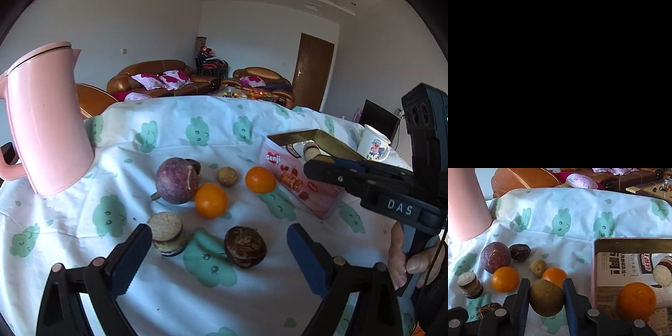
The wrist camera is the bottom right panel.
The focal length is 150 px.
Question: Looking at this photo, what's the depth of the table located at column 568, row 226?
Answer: 12.5 inches

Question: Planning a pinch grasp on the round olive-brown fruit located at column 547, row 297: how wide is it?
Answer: 1.0 inches

